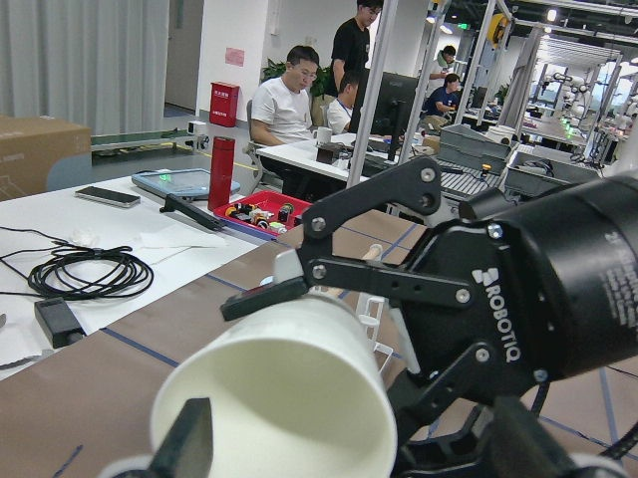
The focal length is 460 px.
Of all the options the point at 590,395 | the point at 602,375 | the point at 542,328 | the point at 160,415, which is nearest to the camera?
the point at 160,415

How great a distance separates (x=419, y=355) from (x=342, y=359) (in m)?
0.07

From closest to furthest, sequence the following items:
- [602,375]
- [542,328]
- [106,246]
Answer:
1. [542,328]
2. [602,375]
3. [106,246]

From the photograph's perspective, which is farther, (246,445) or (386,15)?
(386,15)

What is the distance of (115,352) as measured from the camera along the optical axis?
0.64 metres

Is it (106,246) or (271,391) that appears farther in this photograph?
(106,246)

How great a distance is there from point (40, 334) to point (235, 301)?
709 mm

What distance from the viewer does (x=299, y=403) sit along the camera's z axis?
0.581 ft

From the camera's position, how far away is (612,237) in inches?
6.99

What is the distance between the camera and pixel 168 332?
2.305 ft

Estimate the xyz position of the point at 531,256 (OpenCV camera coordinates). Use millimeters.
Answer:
(83, 6, 182)

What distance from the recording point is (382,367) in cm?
71.7

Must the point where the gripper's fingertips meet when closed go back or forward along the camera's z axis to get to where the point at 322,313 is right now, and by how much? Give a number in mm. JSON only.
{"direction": "forward", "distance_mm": 24}

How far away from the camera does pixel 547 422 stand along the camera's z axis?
0.68 metres

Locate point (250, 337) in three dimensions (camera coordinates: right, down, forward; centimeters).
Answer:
(-2.4, 3.2, 15.5)

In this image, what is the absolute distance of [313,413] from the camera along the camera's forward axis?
176 mm

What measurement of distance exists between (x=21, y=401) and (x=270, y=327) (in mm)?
520

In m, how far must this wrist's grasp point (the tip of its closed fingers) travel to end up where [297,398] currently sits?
0.03

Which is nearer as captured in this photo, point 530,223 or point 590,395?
point 530,223

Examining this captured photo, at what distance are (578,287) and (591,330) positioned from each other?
0.02 metres

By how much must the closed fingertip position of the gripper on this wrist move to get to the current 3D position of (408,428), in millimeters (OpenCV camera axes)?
(25, 25, 41)

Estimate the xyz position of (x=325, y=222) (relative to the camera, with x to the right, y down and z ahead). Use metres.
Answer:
(0.002, -0.008, 0.196)

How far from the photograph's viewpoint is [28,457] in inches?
18.53

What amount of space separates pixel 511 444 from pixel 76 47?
4.21 meters

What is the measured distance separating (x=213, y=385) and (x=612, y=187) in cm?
18.0

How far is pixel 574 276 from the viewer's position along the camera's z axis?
0.17 metres

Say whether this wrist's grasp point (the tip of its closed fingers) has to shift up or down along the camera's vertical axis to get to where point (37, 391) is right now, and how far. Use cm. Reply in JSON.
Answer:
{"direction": "down", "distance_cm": 12.3}
